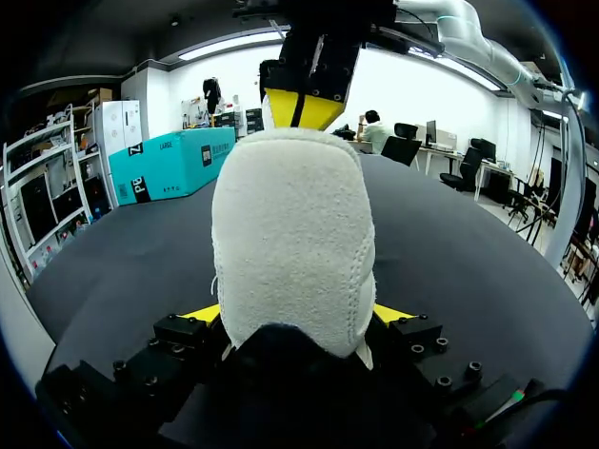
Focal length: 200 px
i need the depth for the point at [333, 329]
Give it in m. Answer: 0.062 metres
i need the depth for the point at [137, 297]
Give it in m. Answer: 0.139 metres
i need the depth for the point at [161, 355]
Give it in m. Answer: 0.049 metres
